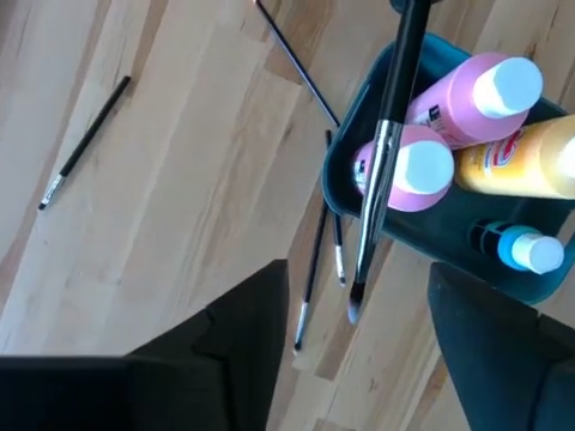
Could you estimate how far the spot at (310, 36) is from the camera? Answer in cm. Maybe 34.3 cm.
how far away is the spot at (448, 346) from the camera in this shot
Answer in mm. Looks like 89 mm.
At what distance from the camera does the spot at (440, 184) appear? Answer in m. 0.188 m or so.
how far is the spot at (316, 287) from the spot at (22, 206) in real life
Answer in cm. Roughly 27.4 cm in a straight line.
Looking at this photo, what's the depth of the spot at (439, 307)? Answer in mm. Roughly 93 mm.
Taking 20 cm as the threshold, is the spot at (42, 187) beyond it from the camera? yes
